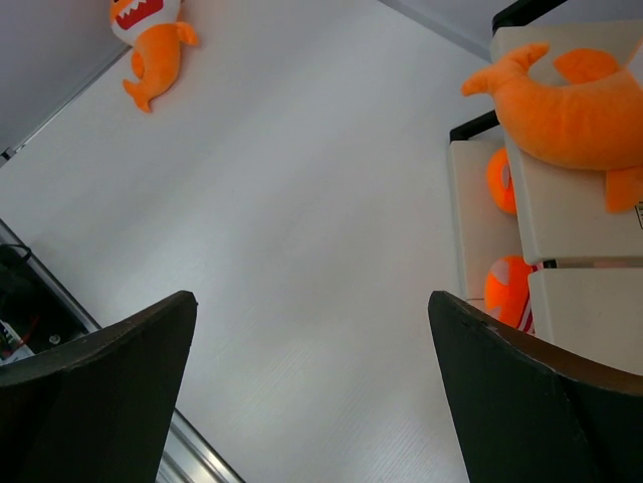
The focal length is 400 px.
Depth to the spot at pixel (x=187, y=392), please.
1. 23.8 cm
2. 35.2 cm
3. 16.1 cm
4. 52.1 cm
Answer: 4
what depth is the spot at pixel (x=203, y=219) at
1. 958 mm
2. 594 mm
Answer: 2
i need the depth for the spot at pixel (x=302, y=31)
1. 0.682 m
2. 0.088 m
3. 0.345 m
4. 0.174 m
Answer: 1
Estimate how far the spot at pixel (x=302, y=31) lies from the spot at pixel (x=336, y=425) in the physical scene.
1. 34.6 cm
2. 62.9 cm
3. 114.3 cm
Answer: 2
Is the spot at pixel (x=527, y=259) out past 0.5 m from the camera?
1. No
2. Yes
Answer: 1
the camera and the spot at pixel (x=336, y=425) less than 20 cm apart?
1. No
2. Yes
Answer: 1
